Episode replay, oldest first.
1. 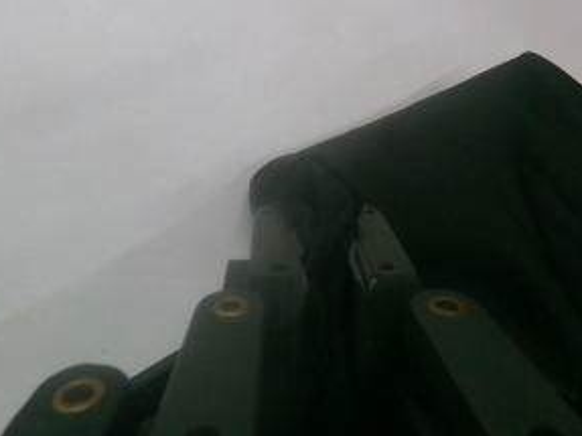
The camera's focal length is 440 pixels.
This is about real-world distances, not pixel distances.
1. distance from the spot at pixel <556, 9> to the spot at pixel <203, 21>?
about 218 mm
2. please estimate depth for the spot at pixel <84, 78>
about 129 mm
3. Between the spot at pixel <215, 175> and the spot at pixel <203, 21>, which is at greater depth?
the spot at pixel <203, 21>
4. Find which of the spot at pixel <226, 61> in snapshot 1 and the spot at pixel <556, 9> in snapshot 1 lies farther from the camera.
the spot at pixel <556, 9> in snapshot 1
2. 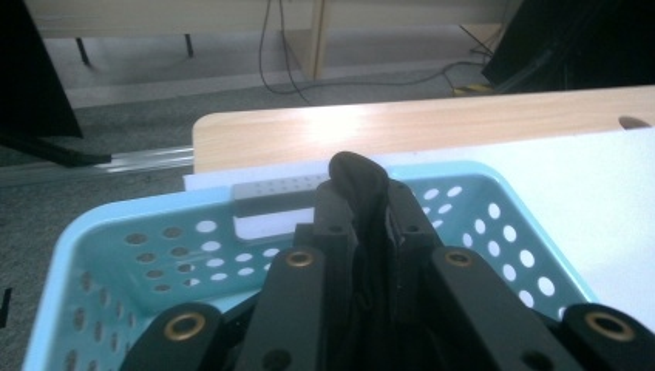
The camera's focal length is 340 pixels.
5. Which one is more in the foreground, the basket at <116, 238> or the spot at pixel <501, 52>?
the basket at <116, 238>
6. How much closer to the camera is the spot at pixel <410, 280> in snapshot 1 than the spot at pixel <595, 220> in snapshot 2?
213 mm
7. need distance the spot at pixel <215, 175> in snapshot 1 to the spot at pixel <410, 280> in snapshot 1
about 68 mm
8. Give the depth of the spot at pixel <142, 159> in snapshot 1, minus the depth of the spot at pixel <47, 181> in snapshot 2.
-850 mm
